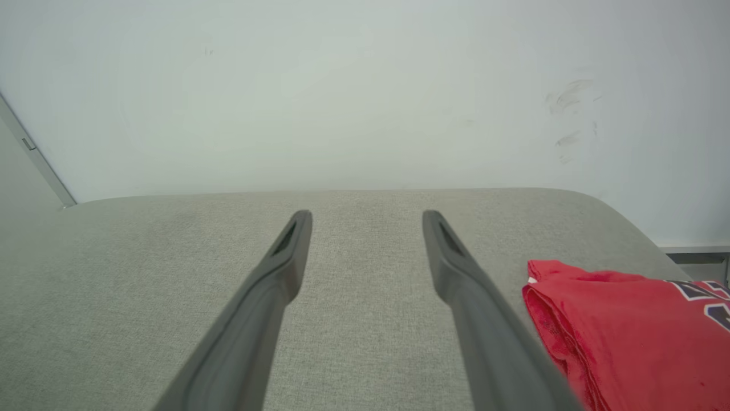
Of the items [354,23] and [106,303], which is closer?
[106,303]

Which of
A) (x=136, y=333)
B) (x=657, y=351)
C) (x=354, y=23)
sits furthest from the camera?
(x=354, y=23)

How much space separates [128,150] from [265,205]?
56.2 cm

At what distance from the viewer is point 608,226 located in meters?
0.385

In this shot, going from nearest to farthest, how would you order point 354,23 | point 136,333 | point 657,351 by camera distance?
point 657,351
point 136,333
point 354,23

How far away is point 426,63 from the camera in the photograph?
555 millimetres

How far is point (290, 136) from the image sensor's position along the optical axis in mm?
665

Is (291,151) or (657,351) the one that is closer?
(657,351)

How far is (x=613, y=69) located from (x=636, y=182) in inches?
11.16

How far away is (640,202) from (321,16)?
847mm

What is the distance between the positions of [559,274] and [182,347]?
1.253ft

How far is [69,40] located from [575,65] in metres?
1.108

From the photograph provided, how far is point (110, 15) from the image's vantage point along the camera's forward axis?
572 millimetres

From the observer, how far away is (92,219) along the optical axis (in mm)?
515

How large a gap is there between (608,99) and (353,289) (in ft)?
2.102

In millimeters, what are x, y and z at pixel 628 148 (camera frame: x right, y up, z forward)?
(584, 120, 589)

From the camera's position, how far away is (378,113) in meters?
0.616

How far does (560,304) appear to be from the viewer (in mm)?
237

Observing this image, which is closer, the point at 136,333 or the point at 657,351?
the point at 657,351

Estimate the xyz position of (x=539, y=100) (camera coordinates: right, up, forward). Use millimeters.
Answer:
(362, 211, 563)

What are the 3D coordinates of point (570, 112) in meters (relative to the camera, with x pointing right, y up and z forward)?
(0.430, 0.189, 0.567)

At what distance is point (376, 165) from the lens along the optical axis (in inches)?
26.75

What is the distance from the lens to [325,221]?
422 mm
